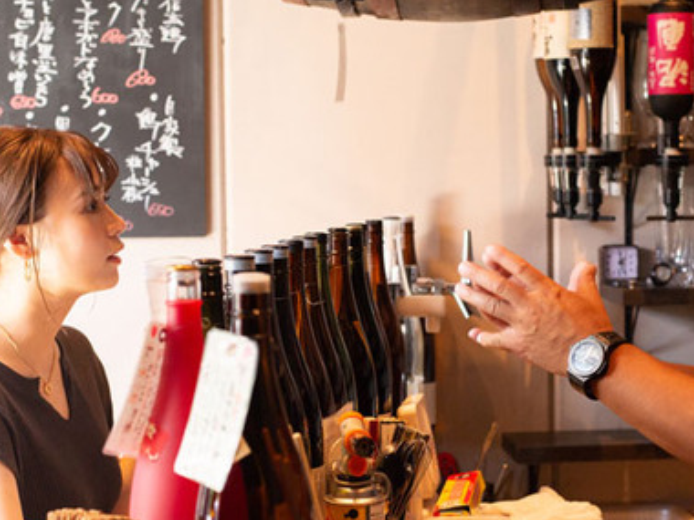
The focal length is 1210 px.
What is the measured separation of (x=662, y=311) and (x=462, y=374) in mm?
552

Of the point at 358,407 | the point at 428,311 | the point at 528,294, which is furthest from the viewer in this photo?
the point at 428,311

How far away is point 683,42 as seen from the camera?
108 inches

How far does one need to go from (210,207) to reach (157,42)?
1.49 ft

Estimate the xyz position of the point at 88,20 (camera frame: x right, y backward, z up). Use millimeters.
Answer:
(-681, -3237, 631)

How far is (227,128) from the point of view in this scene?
3232mm

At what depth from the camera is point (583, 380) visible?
160 cm

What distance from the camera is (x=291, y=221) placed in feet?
10.5

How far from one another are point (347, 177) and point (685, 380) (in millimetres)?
1751

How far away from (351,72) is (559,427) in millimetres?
1094

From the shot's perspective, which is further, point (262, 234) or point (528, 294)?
point (262, 234)

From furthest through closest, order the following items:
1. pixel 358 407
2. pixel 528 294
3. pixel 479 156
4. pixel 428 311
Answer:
pixel 479 156 > pixel 428 311 > pixel 358 407 > pixel 528 294

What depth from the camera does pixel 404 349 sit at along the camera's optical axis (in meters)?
2.54

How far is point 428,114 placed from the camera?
3188mm

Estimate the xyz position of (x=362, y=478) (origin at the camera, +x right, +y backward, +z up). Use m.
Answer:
(0.02, -1.36, -0.25)

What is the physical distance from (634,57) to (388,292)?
1.07m

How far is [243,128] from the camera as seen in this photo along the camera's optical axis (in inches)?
127

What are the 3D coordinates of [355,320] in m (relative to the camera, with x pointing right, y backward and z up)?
(0.01, -2.15, -0.11)

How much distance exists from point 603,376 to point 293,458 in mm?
627

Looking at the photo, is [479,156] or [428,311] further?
[479,156]

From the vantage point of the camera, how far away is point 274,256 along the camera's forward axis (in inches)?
57.7

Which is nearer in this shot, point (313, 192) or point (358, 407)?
point (358, 407)

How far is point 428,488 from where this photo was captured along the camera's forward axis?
1.66 metres
